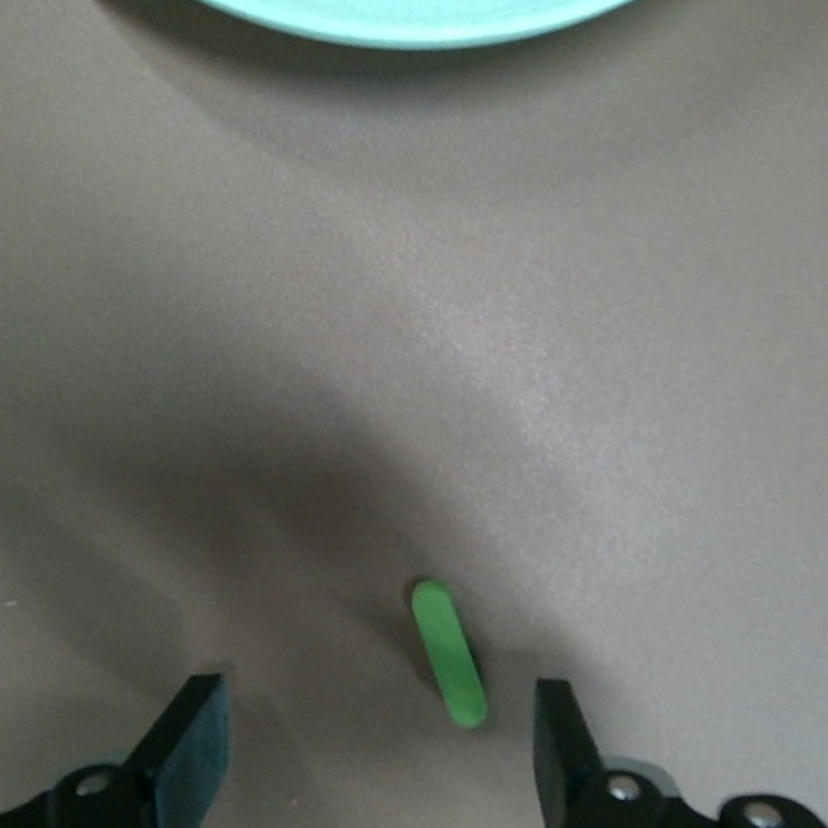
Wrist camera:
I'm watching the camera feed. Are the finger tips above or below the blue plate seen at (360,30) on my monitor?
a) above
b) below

b)

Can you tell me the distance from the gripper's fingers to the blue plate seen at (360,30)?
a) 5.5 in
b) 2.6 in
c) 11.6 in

a)

